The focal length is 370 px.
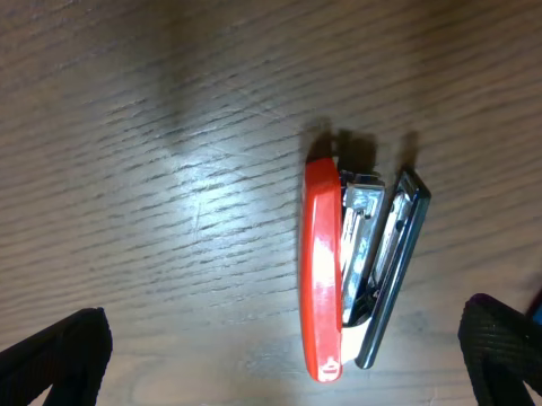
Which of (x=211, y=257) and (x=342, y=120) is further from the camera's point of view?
(x=211, y=257)

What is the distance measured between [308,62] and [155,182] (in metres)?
0.07

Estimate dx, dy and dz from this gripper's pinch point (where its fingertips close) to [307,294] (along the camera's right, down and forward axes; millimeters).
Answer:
(12, 0, 40)

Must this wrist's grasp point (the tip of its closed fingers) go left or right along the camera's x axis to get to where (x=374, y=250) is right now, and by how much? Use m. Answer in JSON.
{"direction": "right", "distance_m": 0.039}

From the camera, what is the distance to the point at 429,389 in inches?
8.13

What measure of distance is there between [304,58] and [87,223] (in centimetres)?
10.4

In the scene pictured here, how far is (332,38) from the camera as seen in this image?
0.350ft

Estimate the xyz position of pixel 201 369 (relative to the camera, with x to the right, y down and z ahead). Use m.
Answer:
(-0.037, 0.090, 0.198)

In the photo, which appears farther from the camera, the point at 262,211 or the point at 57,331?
the point at 262,211

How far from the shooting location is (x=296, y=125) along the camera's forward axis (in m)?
0.12

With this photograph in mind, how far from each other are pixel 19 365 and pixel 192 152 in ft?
0.26

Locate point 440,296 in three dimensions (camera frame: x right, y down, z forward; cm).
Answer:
(7.7, 4.2, 16.5)

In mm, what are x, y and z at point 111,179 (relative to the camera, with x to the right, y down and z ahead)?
(-58, -8, 134)

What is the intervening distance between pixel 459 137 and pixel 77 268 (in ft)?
0.52

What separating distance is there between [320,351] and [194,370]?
8.3 centimetres

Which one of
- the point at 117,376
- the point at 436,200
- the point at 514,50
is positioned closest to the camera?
the point at 514,50

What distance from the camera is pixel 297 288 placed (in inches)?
6.43

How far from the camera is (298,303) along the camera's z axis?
0.554 ft

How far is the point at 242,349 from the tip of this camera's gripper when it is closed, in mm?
102

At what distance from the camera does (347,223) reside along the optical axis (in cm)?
12.3

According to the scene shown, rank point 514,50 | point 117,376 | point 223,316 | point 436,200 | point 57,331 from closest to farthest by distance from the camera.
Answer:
point 57,331 → point 514,50 → point 436,200 → point 223,316 → point 117,376

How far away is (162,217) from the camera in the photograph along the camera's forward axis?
5.63 inches

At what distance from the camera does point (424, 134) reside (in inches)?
4.82

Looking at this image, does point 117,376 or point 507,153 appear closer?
point 507,153

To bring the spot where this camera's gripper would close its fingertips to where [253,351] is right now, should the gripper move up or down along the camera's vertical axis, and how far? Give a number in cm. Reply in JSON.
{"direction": "down", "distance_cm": 4.2}

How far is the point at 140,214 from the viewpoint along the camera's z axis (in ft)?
0.47
